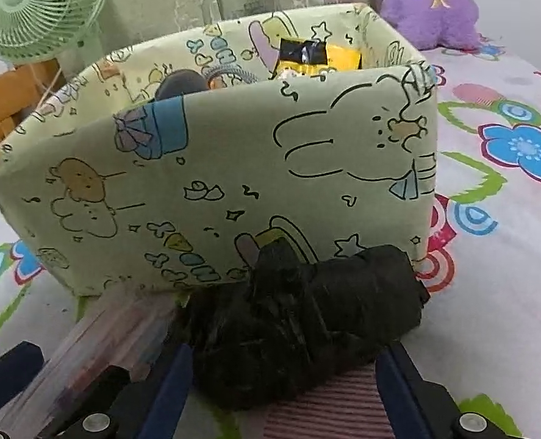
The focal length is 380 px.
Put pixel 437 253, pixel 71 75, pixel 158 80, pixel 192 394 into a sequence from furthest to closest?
pixel 71 75
pixel 158 80
pixel 437 253
pixel 192 394

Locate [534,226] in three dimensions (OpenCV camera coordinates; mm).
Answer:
(144, 1, 169)

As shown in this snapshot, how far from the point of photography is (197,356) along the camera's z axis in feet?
0.420

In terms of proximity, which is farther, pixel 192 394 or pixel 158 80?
pixel 158 80

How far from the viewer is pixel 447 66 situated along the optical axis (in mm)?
361

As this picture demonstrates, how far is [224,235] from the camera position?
0.502ft

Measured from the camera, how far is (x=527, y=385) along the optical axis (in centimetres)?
11.1

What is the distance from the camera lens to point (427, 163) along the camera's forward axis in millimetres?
124

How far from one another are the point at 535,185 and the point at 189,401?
22.9cm

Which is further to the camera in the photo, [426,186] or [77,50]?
[77,50]

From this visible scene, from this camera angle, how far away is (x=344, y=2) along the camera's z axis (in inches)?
16.89

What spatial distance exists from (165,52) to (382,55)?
157 millimetres

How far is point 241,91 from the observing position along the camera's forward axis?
0.112 metres

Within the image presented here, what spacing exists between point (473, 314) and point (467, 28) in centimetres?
41.4

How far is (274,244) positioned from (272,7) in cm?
39.3

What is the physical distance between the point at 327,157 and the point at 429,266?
0.082 meters

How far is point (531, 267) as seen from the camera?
0.151 m

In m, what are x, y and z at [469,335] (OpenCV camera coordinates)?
(0.083, 0.047, 0.135)

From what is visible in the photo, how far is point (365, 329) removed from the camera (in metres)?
0.126

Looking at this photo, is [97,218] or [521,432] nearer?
[521,432]

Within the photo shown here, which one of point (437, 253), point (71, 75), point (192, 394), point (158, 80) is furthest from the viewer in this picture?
point (71, 75)

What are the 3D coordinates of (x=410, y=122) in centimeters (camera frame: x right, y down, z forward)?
(4.5, -3.2, 11.3)
